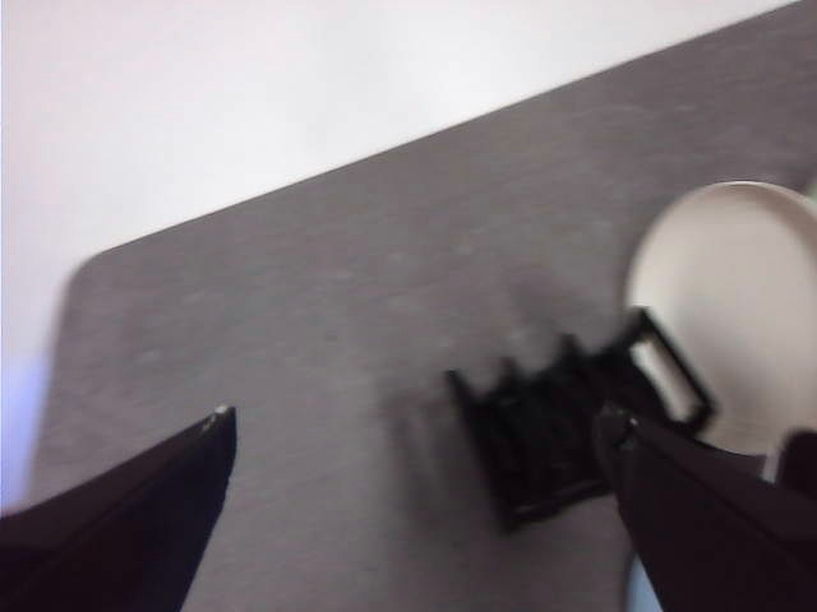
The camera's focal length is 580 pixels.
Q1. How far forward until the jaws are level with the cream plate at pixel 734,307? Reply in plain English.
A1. The axial distance from the jaws to the cream plate at pixel 734,307 is 12.3 inches.

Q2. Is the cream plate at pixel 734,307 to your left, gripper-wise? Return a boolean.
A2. false

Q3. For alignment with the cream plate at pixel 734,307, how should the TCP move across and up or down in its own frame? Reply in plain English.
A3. To center the cream plate at pixel 734,307 on the tool axis, the gripper moves 9.8 inches right and 3.5 inches down.

